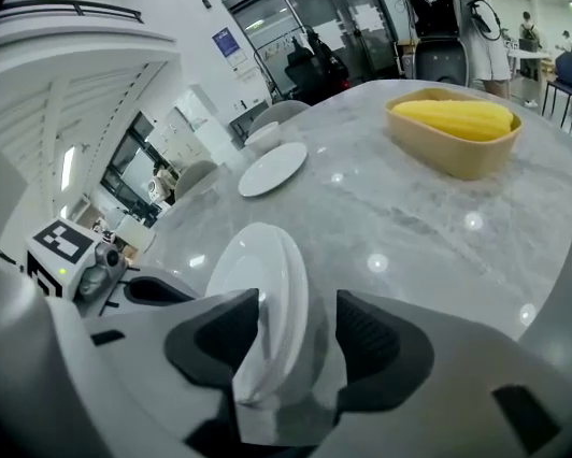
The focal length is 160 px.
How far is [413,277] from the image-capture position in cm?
9.8

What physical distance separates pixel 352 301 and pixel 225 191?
371 mm

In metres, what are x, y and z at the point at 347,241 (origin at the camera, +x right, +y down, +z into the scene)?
(0.057, 0.012, 0.145)

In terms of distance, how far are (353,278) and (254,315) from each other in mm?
80

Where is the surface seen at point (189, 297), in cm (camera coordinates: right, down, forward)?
(-10.5, 7.6, 16.0)

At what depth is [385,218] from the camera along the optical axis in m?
0.135

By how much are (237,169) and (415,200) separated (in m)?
0.431

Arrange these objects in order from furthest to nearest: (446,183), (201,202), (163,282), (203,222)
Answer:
(201,202)
(203,222)
(163,282)
(446,183)

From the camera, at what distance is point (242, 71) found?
6.412ft

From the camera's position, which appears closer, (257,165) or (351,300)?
(351,300)

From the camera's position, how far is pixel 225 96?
7.292ft

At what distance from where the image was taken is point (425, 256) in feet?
0.328

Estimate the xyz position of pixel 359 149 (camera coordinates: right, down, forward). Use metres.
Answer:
(0.110, -0.117, 0.211)

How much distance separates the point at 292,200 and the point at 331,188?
0.056 meters

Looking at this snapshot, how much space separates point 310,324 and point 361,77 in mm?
3701

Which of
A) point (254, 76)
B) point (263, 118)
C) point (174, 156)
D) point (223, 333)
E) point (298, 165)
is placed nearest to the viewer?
point (223, 333)

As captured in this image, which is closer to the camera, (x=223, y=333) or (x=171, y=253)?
(x=223, y=333)

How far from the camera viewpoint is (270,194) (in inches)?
10.28

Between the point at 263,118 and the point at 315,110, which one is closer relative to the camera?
the point at 315,110

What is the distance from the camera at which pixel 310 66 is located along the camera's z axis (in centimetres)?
150.9

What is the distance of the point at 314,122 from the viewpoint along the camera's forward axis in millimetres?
368

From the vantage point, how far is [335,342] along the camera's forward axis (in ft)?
0.335

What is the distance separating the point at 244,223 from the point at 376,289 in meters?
0.201
